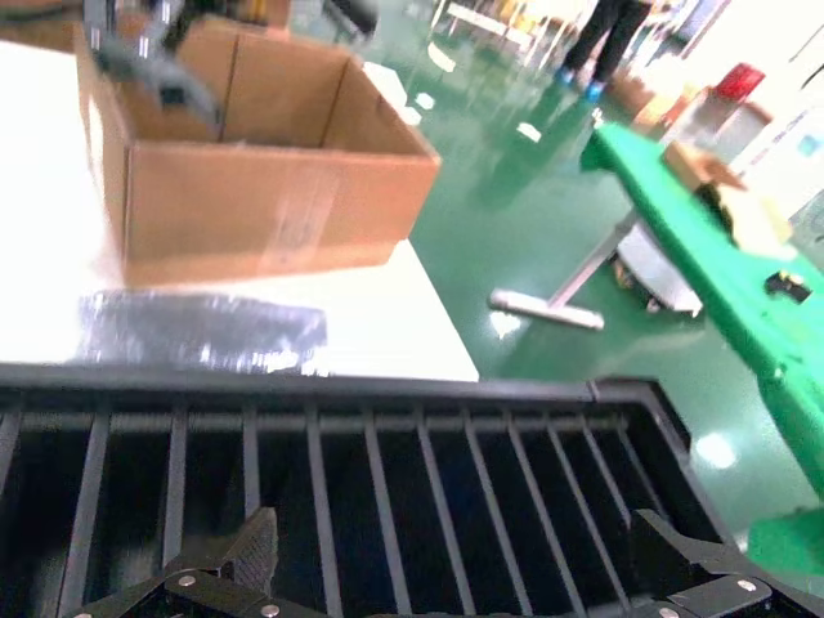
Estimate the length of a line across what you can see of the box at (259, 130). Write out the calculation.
Real size: about 28.5 cm
Edge pixels: (250, 29), (272, 272)
Size in pixels = sqrt((272 - 250)^2 + (272 - 29)^2) = 244 px
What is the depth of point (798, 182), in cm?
188.7
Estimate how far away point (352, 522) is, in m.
0.344
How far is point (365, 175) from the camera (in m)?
0.505
